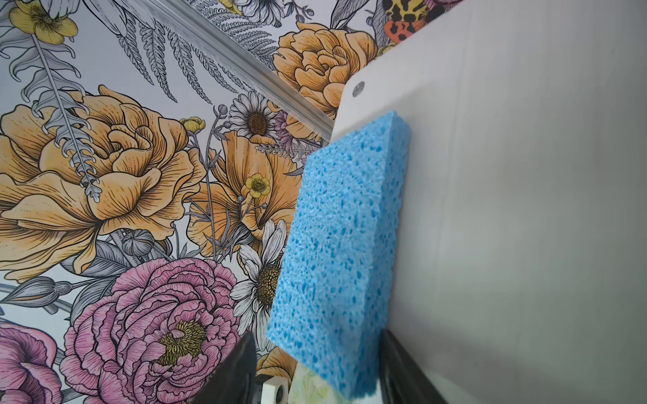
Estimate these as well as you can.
A string stretched from the spot at pixel (404, 291) to the spot at pixel (302, 141) would measure 0.580 metres.
The spot at pixel (330, 291) is at a depth of 0.112 metres.
Going straight from the spot at pixel (251, 299) to the spot at pixel (188, 147) covers 0.366 metres.
From the lens, the spot at pixel (302, 141) is about 0.633 metres away.
The straight-line distance between the spot at pixel (302, 309) and the spot at pixel (330, 291) is 0.022 metres.
The camera is separated from the spot at pixel (302, 309) by 0.123 metres.
The spot at pixel (251, 299) is at a depth of 0.582 metres.
